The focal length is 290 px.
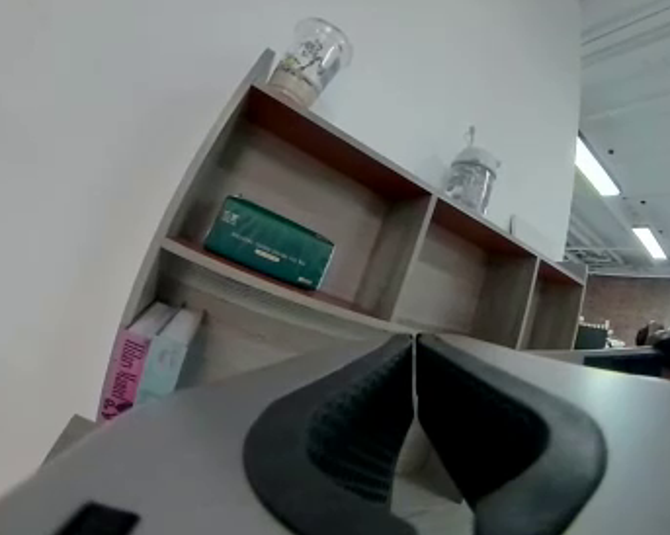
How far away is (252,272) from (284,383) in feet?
1.02

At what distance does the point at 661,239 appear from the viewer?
111.31 inches

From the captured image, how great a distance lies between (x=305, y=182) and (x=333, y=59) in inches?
8.11

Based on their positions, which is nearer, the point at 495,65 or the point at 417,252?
the point at 417,252

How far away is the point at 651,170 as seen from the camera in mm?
1768

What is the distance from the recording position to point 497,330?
57.2cm

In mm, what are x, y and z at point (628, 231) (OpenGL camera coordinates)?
(4198, 296, -2956)

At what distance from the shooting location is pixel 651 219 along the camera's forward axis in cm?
252.2

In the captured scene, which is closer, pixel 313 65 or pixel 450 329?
pixel 313 65

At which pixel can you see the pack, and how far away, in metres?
(270, 243), 0.389 metres

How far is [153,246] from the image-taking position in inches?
12.13

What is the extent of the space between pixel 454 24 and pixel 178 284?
843mm

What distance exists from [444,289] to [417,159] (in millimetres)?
287

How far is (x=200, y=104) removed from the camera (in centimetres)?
41.6

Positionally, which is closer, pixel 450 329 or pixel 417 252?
pixel 417 252

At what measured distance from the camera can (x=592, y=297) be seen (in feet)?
14.09

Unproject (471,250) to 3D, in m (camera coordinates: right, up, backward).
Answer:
(0.307, 0.029, -0.623)

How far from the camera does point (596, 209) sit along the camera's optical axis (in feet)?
9.34
